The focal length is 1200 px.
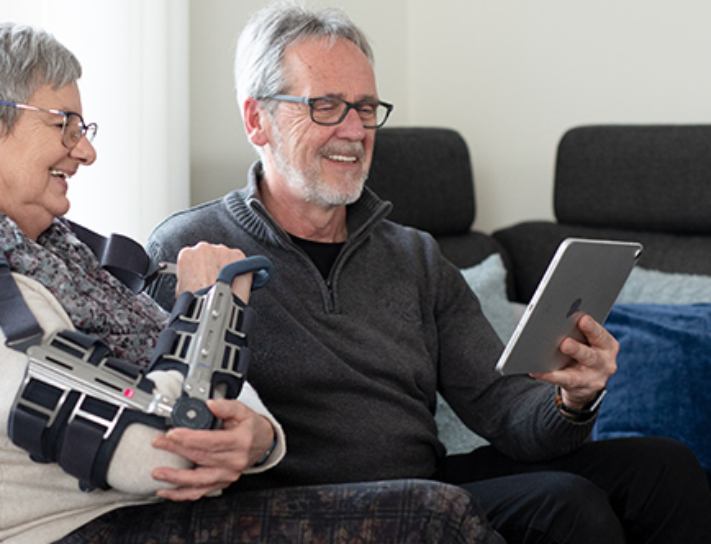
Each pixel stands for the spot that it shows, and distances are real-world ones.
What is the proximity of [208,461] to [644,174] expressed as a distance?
1.59 m

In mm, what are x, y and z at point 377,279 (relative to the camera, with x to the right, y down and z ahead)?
(36, 12, 1979)

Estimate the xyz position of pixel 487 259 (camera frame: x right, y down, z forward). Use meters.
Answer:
(0.29, -0.03, 2.65)

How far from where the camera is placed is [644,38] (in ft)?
9.80

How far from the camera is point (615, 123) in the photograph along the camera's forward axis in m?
2.98

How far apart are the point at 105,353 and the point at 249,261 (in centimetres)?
27

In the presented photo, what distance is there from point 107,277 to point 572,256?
636 mm

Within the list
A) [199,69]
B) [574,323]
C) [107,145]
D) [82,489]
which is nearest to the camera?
[82,489]

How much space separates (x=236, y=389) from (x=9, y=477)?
28 cm

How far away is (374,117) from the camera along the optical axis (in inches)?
80.3

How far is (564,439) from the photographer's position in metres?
1.85

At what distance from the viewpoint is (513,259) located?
9.44 ft

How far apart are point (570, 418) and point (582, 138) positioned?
1135mm

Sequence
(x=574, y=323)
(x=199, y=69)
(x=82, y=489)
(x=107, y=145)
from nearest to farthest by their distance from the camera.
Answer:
(x=82, y=489)
(x=574, y=323)
(x=107, y=145)
(x=199, y=69)

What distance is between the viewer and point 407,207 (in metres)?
2.65

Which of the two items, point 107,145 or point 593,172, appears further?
point 593,172

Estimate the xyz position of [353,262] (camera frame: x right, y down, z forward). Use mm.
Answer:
(-4, -15, 1983)

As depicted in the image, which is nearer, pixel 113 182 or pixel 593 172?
pixel 113 182

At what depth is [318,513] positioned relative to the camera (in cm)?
146

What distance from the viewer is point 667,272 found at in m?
2.63

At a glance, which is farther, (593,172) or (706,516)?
(593,172)

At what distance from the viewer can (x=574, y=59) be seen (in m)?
3.10

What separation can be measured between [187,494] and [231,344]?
0.18 m
